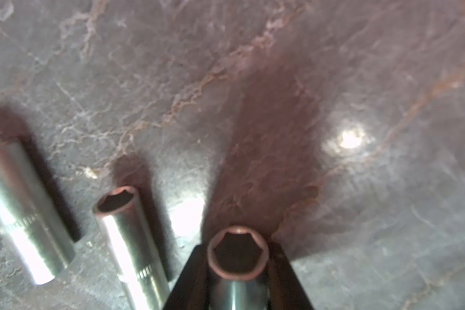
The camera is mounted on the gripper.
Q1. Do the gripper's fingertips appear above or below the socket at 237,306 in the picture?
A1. Above.

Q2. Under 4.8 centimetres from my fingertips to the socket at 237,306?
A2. Yes.

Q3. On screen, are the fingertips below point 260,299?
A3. No.

